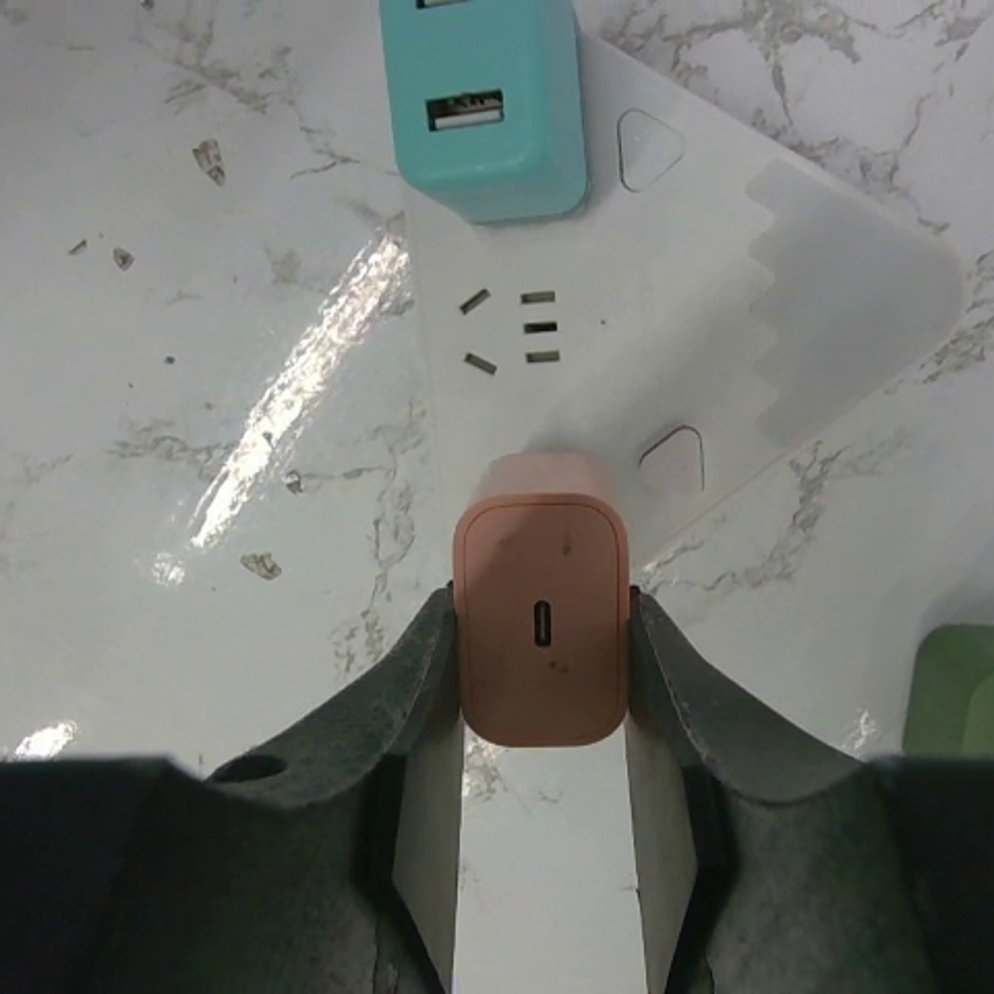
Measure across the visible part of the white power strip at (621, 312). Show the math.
Physical size ≈ 10.0 cm
Opposite edges: (441, 469), (799, 158)
Size in pixels = sqrt((799 - 441)^2 + (469 - 158)^2) = 474 px
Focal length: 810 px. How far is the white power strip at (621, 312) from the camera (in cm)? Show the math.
Distance = focal length * physical size / size in pixels = 810 * 10.0 / 474 = 17.1 cm
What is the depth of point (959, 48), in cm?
19.8
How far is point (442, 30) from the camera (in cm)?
12.4
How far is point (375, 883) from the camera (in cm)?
6.1
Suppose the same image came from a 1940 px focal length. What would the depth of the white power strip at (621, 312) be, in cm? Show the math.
Distance = focal length * physical size / size in pixels = 1940 * 10.0 / 474 = 40.9 cm
